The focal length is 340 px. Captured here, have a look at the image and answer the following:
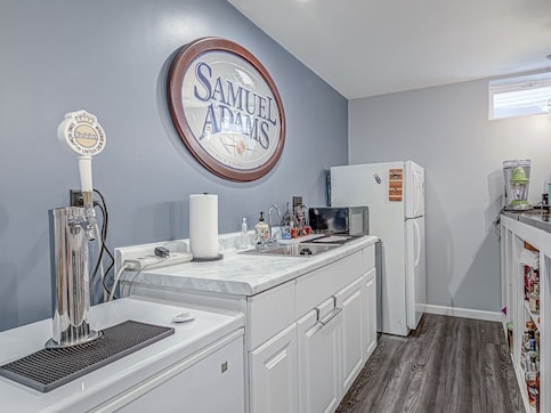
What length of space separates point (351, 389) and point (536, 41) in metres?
2.93

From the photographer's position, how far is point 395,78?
3263 millimetres

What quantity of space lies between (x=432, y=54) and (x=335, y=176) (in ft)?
4.36

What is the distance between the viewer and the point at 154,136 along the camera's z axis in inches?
64.8

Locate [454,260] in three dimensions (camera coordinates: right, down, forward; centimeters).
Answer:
(188, 57, 335)

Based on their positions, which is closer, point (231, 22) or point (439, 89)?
point (231, 22)

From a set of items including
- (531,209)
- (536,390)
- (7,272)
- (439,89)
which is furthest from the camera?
(439,89)

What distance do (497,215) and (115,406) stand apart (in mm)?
3503

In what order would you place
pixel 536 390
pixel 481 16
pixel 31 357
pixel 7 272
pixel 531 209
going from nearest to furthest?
1. pixel 31 357
2. pixel 7 272
3. pixel 536 390
4. pixel 481 16
5. pixel 531 209

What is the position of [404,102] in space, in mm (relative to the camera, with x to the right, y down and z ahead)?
(1436, -1159, 3601)

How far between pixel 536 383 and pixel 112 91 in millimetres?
2467

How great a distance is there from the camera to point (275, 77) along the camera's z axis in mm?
2558

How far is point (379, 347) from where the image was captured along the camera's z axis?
2699 mm

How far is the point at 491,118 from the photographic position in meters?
3.19

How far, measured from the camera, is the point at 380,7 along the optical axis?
82.0 inches

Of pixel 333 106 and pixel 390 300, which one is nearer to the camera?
pixel 390 300

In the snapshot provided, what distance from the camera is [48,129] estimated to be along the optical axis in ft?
4.18

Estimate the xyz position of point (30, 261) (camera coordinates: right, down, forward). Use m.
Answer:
(-0.82, 0.19, 1.22)

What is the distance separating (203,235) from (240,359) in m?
0.69

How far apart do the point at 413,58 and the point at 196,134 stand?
209 cm

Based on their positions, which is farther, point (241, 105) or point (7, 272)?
point (241, 105)

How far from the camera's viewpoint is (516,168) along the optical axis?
9.36ft

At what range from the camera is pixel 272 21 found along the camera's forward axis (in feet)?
7.53
